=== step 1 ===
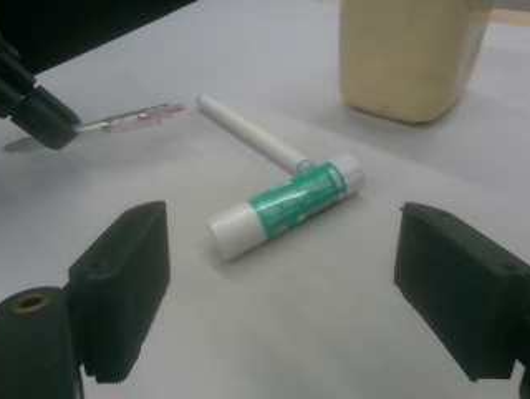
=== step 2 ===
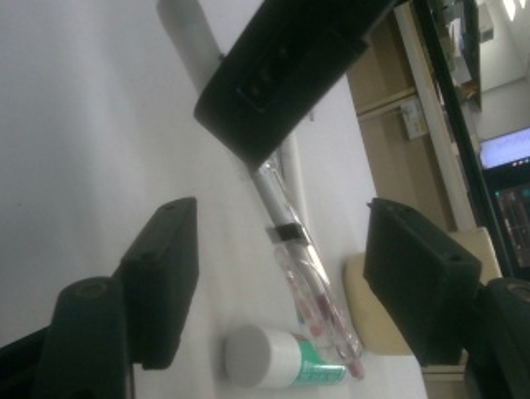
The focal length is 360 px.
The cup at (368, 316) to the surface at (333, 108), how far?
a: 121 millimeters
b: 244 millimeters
b
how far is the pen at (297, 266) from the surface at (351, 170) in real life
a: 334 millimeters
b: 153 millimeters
a
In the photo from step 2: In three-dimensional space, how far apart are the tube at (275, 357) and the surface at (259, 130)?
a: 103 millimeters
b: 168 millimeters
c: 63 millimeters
a
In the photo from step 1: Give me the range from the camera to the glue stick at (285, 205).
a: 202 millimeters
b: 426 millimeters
a
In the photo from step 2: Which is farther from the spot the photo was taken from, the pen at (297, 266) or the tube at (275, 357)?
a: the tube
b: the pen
a
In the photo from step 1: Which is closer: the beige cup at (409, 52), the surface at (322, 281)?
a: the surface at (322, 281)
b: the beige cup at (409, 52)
a
